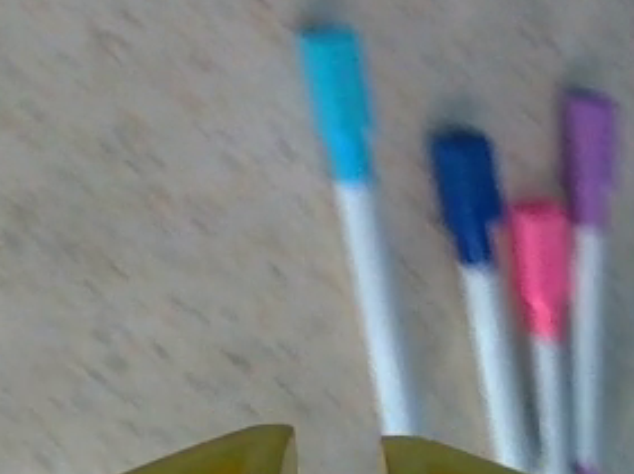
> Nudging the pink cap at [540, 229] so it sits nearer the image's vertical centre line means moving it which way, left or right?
left
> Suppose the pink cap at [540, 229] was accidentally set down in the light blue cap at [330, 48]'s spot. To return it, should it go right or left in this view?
right
